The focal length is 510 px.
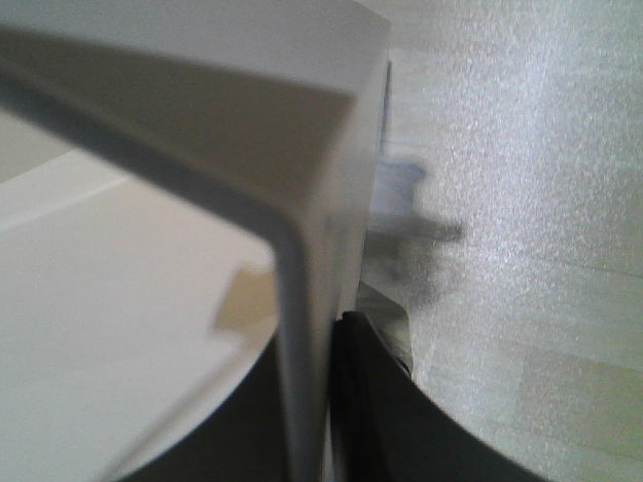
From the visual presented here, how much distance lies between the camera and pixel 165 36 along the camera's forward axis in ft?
0.365

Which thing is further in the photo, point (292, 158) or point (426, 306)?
point (426, 306)

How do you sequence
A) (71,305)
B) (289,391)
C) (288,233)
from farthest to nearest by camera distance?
1. (71,305)
2. (289,391)
3. (288,233)

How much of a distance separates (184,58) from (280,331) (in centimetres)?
6.1

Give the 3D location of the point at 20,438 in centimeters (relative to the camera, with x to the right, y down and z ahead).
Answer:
(-13.6, 8.9, 23.3)

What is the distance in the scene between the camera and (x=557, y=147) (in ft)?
2.096

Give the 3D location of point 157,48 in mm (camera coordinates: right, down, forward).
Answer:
(-34, -40, 103)

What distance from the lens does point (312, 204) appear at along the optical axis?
71mm

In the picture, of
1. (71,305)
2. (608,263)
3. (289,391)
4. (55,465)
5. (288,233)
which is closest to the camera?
(288,233)

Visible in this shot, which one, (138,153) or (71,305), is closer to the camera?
(138,153)

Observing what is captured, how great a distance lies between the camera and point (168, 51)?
10.5 centimetres

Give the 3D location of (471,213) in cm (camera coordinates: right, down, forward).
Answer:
(20.2, -3.8, 68.2)

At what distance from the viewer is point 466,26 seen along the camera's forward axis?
0.640 metres

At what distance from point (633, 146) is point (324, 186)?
0.668 meters

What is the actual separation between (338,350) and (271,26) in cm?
12.3

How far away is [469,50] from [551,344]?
0.401m

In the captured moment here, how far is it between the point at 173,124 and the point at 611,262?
27.08 inches

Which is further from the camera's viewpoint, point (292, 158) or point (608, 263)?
point (608, 263)

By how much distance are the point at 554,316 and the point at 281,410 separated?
0.677 metres

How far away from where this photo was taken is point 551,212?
0.652 metres

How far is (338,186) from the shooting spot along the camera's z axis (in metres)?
0.098

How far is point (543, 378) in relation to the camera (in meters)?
0.695

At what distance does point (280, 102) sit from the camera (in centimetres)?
9.8
